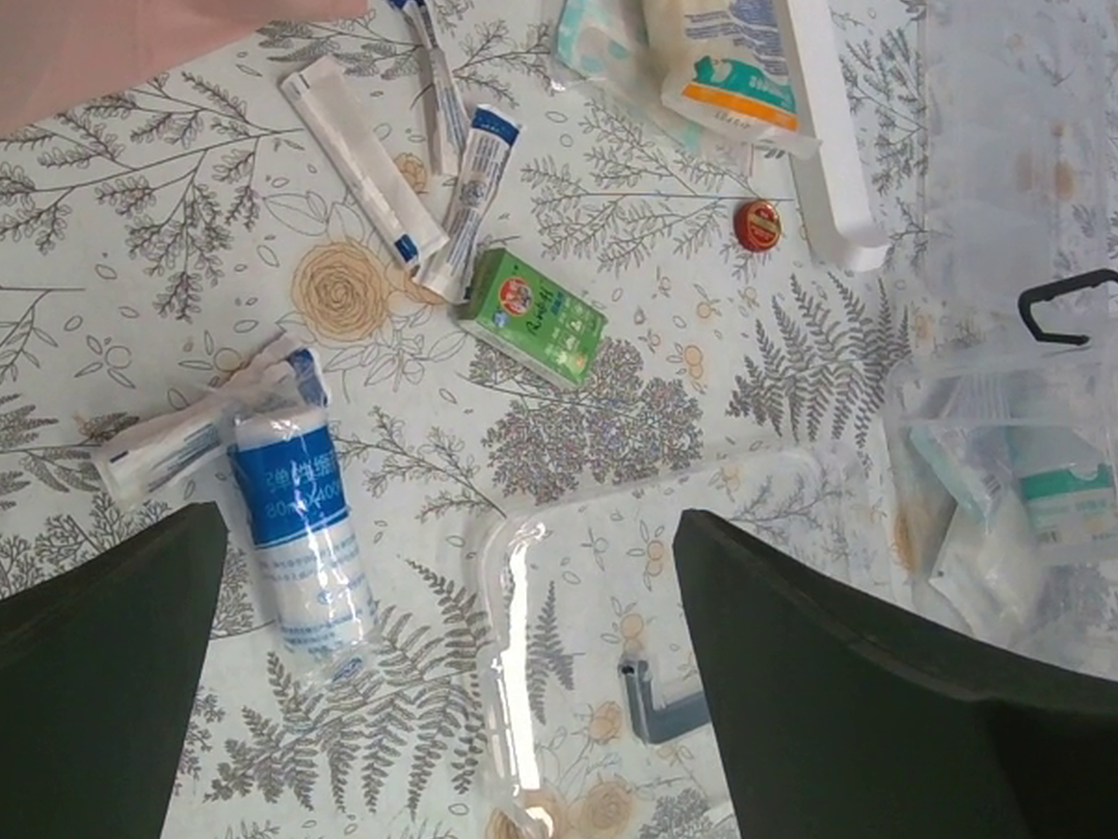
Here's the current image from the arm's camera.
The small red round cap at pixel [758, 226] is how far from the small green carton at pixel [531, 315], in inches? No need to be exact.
Approximately 6 in.
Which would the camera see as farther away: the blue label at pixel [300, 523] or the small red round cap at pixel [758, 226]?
The small red round cap.
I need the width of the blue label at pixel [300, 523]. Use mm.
It measures about 32 mm.
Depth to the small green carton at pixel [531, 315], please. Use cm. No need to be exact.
32 cm, roughly.
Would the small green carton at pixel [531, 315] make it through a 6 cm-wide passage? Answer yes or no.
Yes
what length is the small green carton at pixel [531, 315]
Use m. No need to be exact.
Roughly 0.06 m at its longest.
